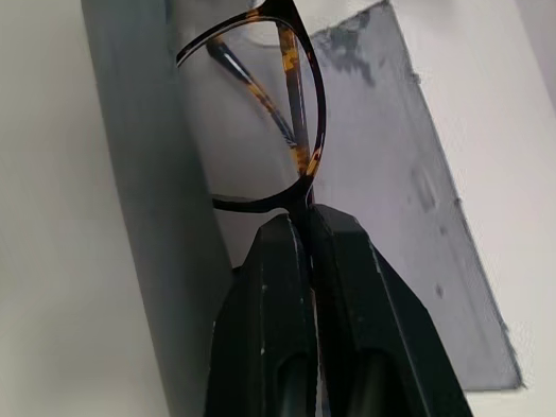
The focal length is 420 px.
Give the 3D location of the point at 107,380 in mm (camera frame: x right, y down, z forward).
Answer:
(-43, 44, 105)

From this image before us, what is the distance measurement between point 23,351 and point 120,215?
41mm

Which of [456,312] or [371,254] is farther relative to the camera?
[456,312]

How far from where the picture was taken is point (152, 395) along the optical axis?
0.109 metres

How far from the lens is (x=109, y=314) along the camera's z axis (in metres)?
0.108

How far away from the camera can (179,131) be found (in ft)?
0.348

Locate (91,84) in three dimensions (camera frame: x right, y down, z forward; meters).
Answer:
(-0.055, -0.037, 0.121)

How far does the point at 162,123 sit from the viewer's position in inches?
4.15

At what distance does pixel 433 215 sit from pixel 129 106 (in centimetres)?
11.1

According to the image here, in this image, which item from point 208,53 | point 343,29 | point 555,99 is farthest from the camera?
point 555,99

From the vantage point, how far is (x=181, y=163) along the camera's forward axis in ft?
0.342

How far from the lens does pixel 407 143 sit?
0.161 meters

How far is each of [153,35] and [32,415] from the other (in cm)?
9.8

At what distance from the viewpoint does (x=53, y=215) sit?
107 mm

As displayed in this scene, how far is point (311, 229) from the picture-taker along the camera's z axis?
8.9cm

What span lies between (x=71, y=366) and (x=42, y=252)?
0.029 metres

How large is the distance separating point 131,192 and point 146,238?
1.3cm

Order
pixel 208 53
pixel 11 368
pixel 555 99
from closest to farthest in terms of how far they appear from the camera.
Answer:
1. pixel 11 368
2. pixel 208 53
3. pixel 555 99

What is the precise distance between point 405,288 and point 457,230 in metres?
0.094

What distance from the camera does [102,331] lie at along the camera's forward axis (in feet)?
0.350

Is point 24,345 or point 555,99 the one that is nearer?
point 24,345

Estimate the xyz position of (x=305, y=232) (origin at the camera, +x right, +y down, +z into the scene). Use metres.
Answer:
(0.006, 0.005, 0.092)

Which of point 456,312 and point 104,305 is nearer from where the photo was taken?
point 104,305
